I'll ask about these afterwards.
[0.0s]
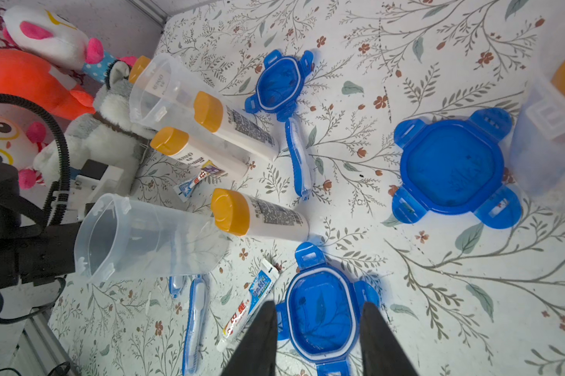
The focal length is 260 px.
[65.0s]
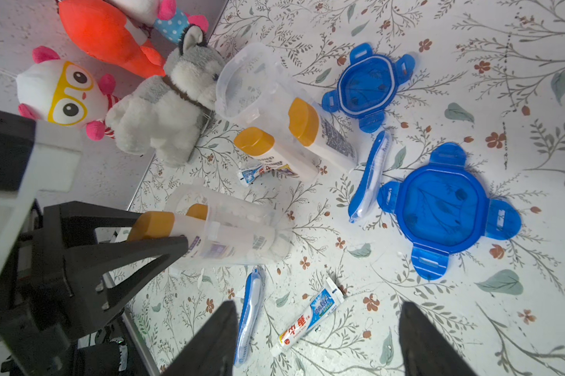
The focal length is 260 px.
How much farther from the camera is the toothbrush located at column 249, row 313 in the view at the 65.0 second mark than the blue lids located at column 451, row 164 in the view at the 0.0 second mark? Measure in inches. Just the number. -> 3.7
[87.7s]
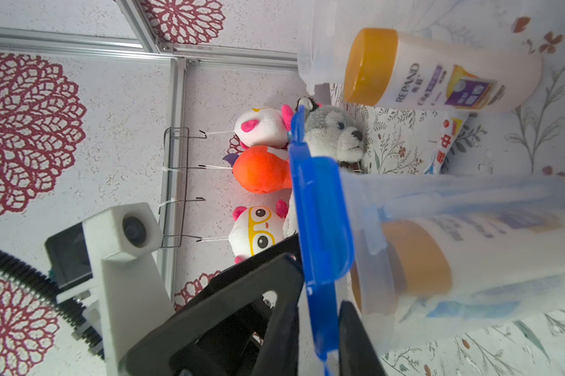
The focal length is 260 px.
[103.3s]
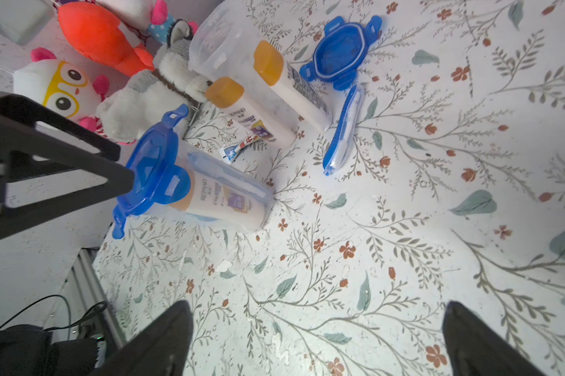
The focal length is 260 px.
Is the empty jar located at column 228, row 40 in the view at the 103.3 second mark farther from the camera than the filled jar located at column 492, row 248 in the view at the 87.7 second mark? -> Yes.
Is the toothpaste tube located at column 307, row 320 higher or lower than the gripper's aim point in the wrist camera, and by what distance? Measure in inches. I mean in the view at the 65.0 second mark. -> 7.3 down
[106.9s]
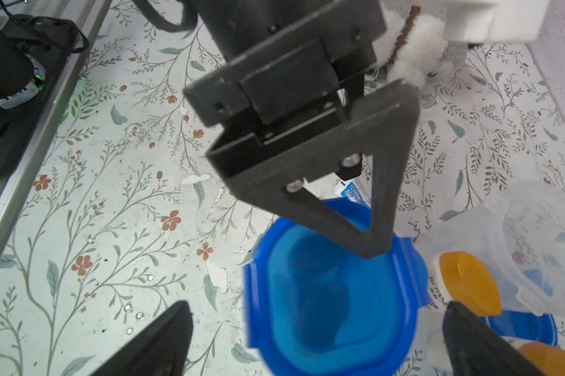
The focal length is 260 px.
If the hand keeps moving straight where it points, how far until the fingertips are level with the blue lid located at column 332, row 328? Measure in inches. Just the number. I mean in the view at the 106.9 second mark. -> 0.7
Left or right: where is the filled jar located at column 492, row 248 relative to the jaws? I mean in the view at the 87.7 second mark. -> right
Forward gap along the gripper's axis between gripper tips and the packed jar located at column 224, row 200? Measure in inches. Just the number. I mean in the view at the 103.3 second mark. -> 6.8
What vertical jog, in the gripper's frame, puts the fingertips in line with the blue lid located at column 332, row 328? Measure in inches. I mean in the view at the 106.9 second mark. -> 1.3 down
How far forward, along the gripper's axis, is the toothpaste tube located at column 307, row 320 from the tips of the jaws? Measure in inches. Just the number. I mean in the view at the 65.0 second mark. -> 5.1
